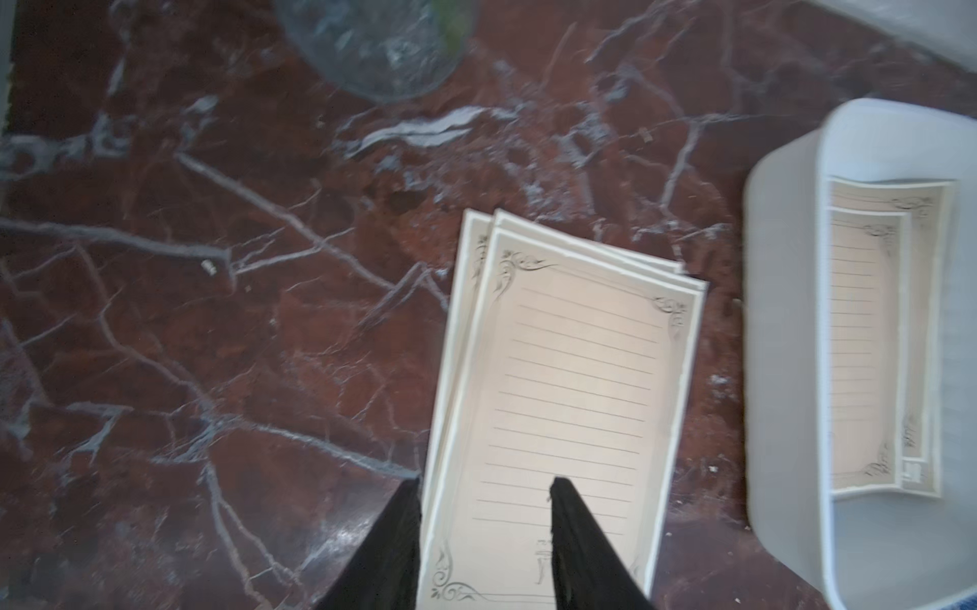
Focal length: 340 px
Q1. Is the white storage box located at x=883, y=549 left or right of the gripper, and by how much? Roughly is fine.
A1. Right: 35 cm

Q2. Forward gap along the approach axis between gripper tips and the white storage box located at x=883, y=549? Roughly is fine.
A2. 11 cm

